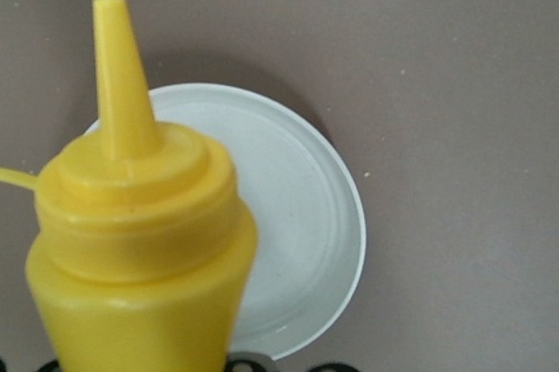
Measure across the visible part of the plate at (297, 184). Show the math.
Actual size ≈ 17.1 cm
Opposite edges: (235, 87), (316, 338)
Apparent size = √((316 − 235)² + (338 − 87)²) = 264 px
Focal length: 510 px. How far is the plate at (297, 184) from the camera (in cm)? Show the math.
Distance from the camera = focal length × actual size ÷ apparent size = 510 × 17.1 ÷ 264 = 33.0 cm
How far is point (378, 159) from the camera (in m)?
0.317
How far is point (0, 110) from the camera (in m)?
0.358
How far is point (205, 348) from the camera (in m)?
0.103
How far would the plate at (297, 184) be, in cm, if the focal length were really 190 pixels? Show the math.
Distance from the camera = focal length × actual size ÷ apparent size = 190 × 17.1 ÷ 264 = 12.3 cm
